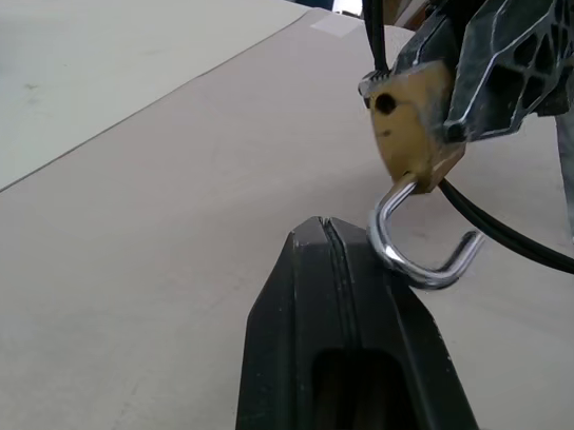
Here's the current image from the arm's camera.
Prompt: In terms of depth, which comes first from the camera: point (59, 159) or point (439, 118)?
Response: point (439, 118)

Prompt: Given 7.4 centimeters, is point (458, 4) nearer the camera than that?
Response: no

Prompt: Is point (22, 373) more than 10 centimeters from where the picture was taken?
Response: yes

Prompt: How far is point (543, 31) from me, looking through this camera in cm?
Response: 9.5 centimeters

